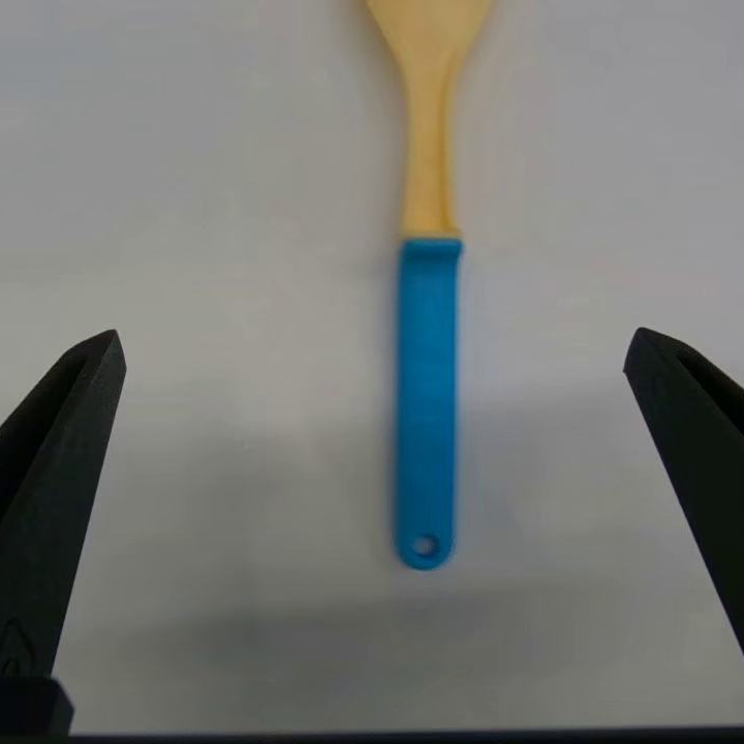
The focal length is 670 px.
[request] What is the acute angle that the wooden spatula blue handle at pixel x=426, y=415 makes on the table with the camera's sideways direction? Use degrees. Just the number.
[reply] 90
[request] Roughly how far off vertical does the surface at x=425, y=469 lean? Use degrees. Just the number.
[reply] 85
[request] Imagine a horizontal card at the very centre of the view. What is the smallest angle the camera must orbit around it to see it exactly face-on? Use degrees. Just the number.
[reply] 7
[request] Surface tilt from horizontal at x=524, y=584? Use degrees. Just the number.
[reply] 0
